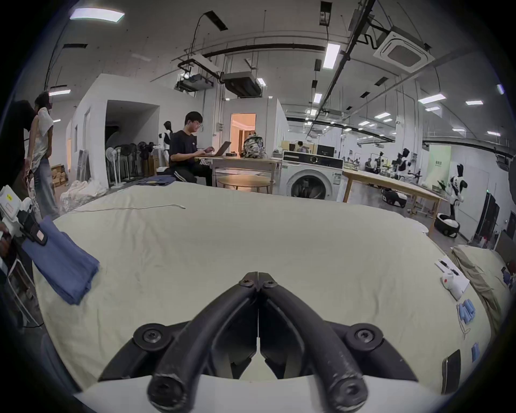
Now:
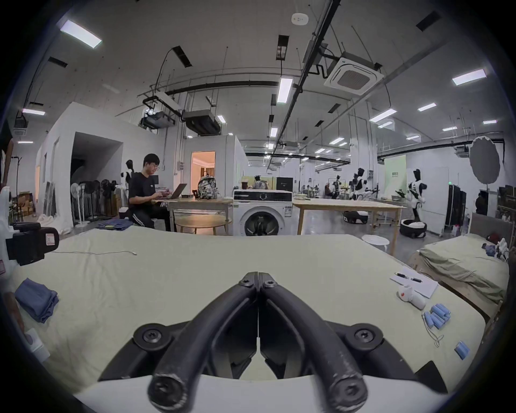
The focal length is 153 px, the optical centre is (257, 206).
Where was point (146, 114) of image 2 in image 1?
[182, 78]
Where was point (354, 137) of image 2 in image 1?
[400, 115]
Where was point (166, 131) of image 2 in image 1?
[204, 93]
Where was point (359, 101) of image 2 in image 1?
[407, 78]
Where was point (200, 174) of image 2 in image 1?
[238, 136]
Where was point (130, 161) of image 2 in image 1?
[168, 122]
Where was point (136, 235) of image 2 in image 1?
[180, 190]
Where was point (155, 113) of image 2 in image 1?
[192, 76]
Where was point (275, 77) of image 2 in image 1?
[321, 42]
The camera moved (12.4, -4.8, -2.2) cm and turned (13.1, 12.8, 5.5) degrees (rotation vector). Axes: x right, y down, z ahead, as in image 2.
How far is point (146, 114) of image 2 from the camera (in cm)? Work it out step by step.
In image 1: (182, 78)
Lens distortion: too large to triangulate
Estimated depth ≈ 409.9 cm
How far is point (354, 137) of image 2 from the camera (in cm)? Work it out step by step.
In image 1: (400, 115)
Lens distortion: too large to triangulate
Estimated depth ≈ 556.0 cm
